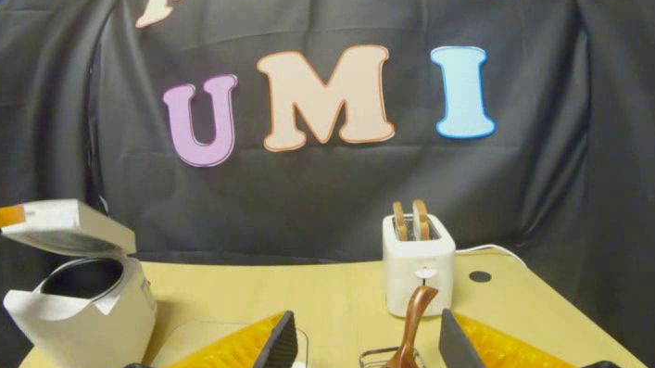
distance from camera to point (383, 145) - 80.1 centimeters.
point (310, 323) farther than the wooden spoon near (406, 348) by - 22.1 centimeters.
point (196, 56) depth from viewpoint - 81.5 centimeters.
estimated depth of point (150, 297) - 46.1 centimeters.
